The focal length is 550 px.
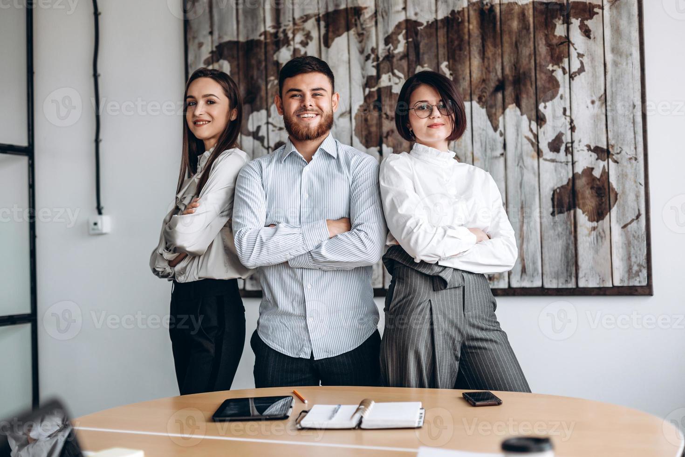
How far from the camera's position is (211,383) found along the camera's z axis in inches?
77.8

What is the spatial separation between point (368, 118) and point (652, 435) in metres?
1.79

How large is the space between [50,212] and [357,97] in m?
1.90

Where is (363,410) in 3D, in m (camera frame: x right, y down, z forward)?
(0.05, 0.42, 1.25)

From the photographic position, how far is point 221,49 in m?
2.79

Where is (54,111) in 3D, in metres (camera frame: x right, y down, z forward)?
(-1.64, -0.67, 3.11)

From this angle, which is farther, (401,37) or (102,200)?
(102,200)

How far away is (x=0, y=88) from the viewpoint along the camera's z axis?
314cm

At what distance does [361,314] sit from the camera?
73.9 inches

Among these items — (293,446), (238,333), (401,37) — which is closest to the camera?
(293,446)

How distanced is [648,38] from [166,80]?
2289 millimetres

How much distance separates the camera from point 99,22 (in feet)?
9.96

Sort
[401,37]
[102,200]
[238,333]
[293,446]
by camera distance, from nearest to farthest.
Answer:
[293,446], [238,333], [401,37], [102,200]

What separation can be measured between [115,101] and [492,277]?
2.20m

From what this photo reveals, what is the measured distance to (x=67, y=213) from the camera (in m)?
3.09

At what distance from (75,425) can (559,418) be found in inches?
44.8

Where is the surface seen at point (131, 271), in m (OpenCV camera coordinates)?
(-1.14, 0.23, 2.95)

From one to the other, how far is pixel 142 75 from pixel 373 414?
7.88 feet

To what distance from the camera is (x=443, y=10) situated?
246 cm

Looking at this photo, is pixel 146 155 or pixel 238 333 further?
pixel 146 155

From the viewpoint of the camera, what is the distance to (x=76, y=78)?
10.1 feet

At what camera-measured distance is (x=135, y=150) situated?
9.66 feet

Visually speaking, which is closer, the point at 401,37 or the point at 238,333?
the point at 238,333
